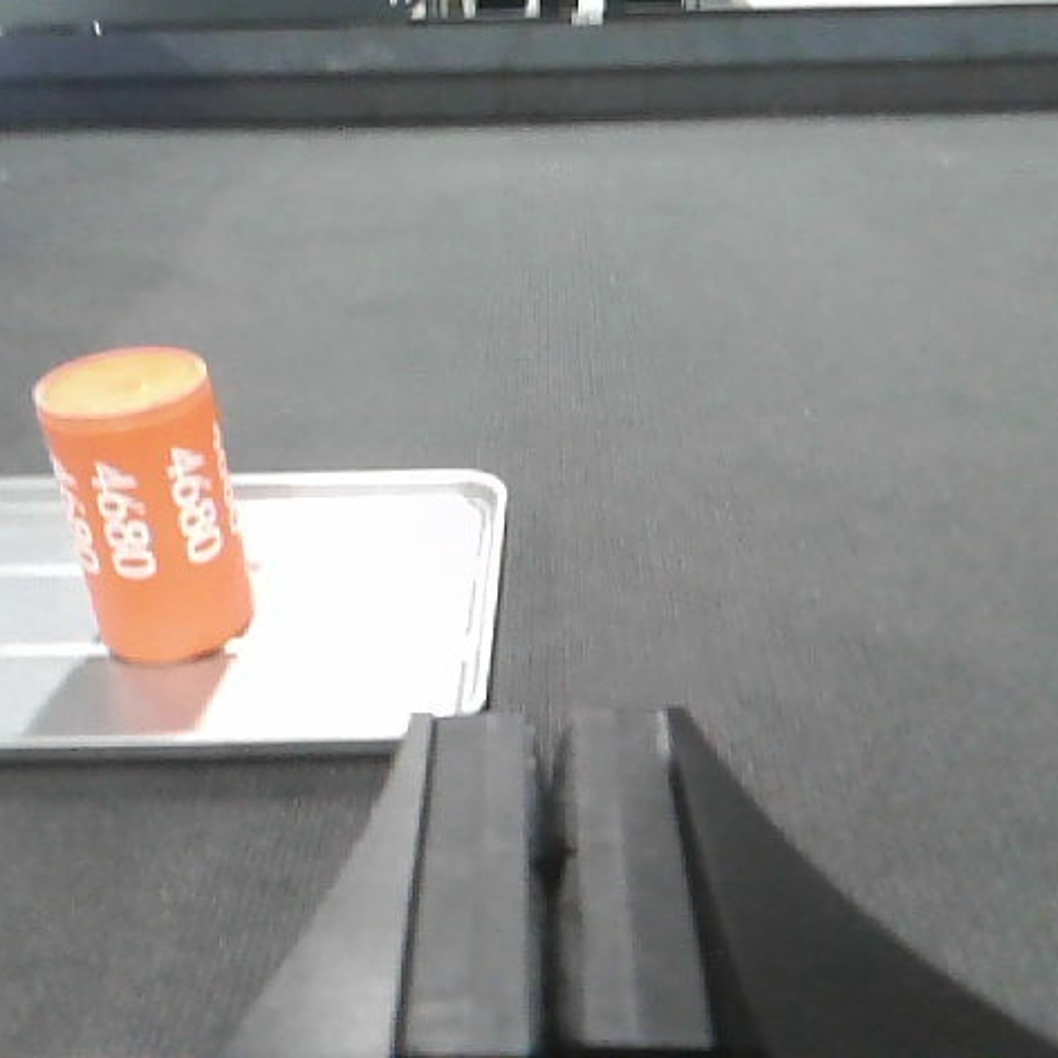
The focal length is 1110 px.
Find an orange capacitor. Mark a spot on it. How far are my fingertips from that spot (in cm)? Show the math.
Where the fingertips would meet: pixel (537, 756), depth: about 12.0 cm
Orange capacitor: pixel (128, 413), depth: about 30.3 cm
Forward = object depth - fingertip depth = 30.3 - 12.0 = 18.3 cm
Right of the fingertips: about -11.1 cm
Down from the fingertips: about -4.8 cm
Total distance = sqrt(forward^2 + right^2 + down^2) = sqrt(18.3^2 + (-11.1)^2 + (-4.8)^2) = 21.9 cm
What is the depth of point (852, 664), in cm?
32.6
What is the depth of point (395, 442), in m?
0.461
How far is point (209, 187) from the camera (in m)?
0.815
